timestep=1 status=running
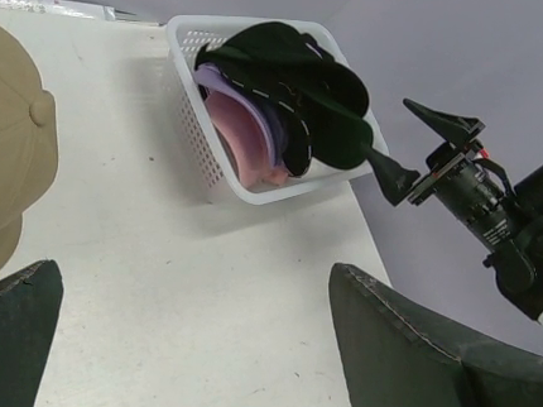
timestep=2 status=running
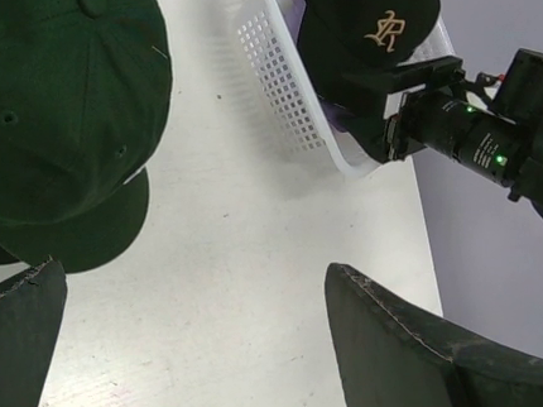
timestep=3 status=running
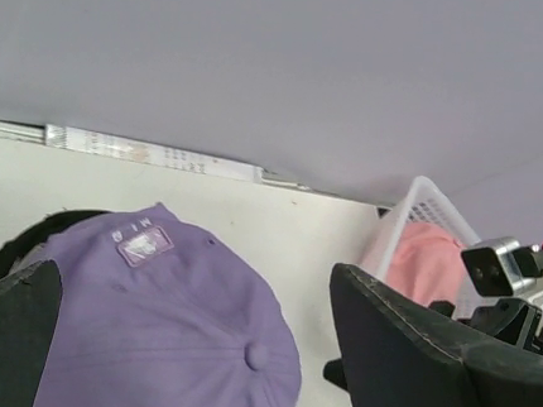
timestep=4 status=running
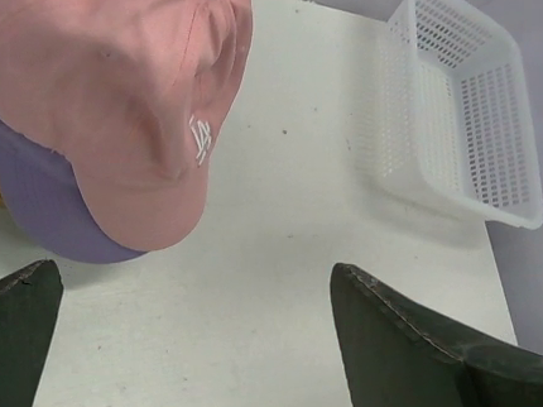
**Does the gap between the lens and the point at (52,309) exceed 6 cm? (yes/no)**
Yes.

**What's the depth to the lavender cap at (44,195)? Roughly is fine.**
Looking through the camera, the lavender cap at (44,195) is about 32 cm away.

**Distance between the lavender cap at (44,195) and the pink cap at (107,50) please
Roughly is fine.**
The actual distance between the lavender cap at (44,195) and the pink cap at (107,50) is close to 14 cm.

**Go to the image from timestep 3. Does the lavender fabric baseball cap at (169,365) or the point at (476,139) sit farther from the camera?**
Between the lavender fabric baseball cap at (169,365) and the point at (476,139), the greater distance from the camera belongs to the point at (476,139).

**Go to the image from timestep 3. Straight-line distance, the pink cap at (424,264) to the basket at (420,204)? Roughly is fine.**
The vector from the pink cap at (424,264) to the basket at (420,204) has a length of 13 cm.

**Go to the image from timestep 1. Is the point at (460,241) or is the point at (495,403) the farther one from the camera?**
Of the point at (460,241) and the point at (495,403), the one farther from the camera is the point at (460,241).

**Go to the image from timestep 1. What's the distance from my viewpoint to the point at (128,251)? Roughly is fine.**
Measured from the camera, the point at (128,251) is 58 cm away.

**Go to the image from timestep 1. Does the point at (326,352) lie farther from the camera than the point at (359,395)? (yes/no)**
Yes.

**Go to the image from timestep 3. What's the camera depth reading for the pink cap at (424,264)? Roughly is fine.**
The range from the camera to the pink cap at (424,264) is 76 cm.

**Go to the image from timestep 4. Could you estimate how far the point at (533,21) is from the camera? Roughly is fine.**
The photo places the point at (533,21) at a depth of 86 cm.

